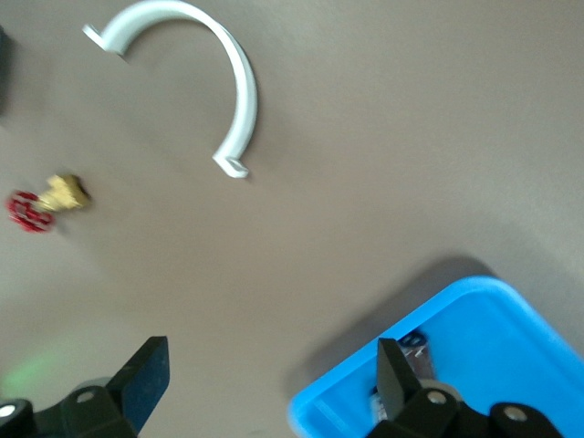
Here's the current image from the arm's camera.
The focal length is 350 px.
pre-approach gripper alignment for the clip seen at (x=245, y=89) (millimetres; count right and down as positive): (-34, -165)
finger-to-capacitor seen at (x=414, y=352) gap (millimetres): 213
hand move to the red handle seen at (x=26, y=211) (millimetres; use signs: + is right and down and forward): (-291, -55, 233)
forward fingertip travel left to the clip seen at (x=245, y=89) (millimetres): 159
